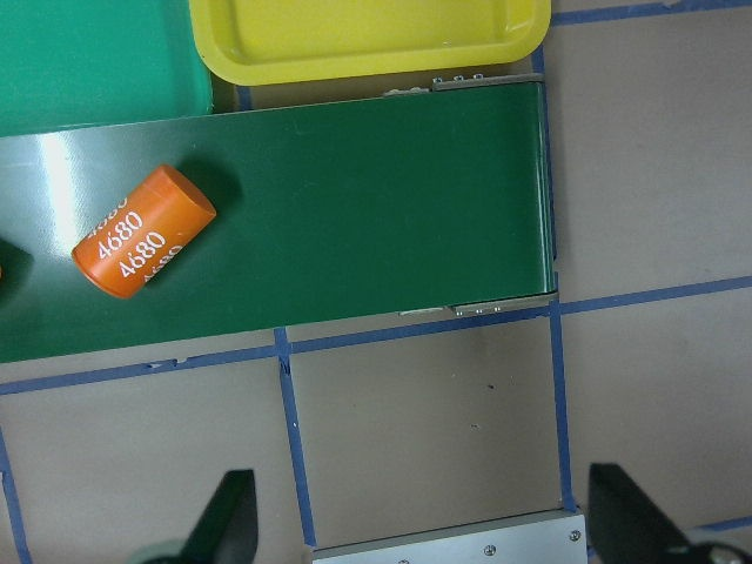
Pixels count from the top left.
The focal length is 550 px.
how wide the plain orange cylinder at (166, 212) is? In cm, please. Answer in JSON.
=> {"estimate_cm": 4.7}
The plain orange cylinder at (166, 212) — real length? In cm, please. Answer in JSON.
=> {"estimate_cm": 8.8}
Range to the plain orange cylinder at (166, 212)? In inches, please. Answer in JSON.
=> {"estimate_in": 13.5}
